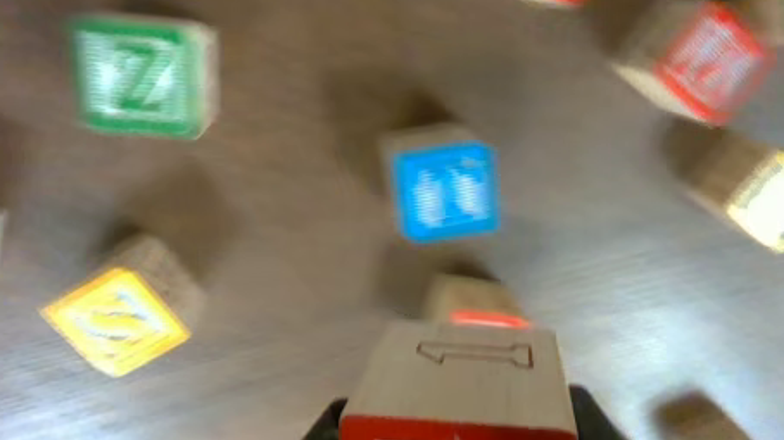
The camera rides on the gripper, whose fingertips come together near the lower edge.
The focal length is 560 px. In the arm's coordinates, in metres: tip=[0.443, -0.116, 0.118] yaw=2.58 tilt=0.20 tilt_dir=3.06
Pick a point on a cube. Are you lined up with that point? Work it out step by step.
Cube: pixel (458, 421)
Spot straight below the gripper: (386, 203)
Error right in the picture ≈ -0.001 m
Error up in the picture ≈ 0.017 m, after correcting for the viewing angle (in raw pixels, the point is below the landing spot)
Picture right, in the arm's axes = (cos(yaw), sin(yaw)) = (cos(2.58), sin(2.58)) = (-0.846, 0.533)
Picture up, in the arm's axes = (-sin(yaw), cos(yaw)) = (-0.533, -0.846)
Move = error right × picture right + error up × picture up = -0.001 × (-0.846, 0.533) + 0.017 × (-0.533, -0.846) = (-0.008, -0.015) m
Target = tip + move = (0.443, -0.116) + (-0.008, -0.015) = (0.435, -0.131) m
Distance to move = √((-0.008)² + (-0.015)²) = 0.017 m
Lined up (within 0.02 m)? 0.017 < 0.02, so yes
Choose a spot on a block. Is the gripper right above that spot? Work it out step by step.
Block: pixel (125, 316)
Spot straight below the gripper: (386, 203)
Error right in the picture ≈ -0.086 m
Error up in the picture ≈ -0.025 m
Picture right, in the arm's axes = (cos(yaw), sin(yaw)) = (cos(2.58), sin(2.58)) = (-0.846, 0.533)
Picture up, in the arm's axes = (-sin(yaw), cos(yaw)) = (-0.533, -0.846)
Move = error right × picture right + error up × picture up = -0.086 × (-0.846, 0.533) + (-0.025) × (-0.533, -0.846) = (0.086, -0.025) m
Target = tip + move = (0.443, -0.116) + (0.086, -0.025) = (0.529, -0.141) m
Distance to move = √(0.086² + (-0.025)²) = 0.090 m
Lined up (within 0.02 m)? 0.090 ≥ 0.02, so no
